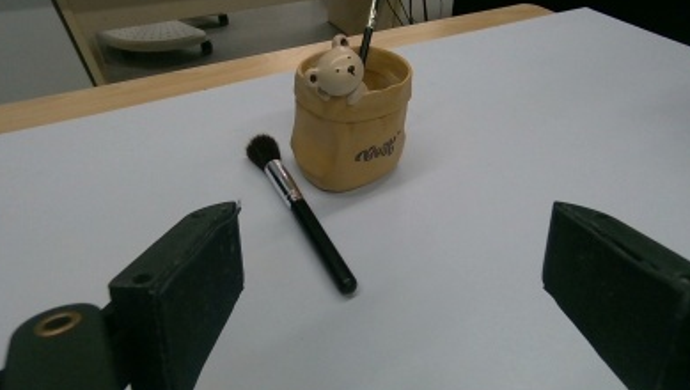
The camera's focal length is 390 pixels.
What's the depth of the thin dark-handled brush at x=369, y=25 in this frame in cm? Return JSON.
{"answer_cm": 27.5}
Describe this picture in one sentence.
Between two dark gripper jaws, a makeup brush with a black handle lies on a white tabletop near a tan, sack-like holder decorated with a small bear.
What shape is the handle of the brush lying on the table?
Long, thin and rounded
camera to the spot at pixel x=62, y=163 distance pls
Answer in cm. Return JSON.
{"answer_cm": 29.6}
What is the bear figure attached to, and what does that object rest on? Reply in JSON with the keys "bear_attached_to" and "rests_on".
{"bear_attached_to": "the rim of the tan holder", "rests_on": "the white tabletop"}
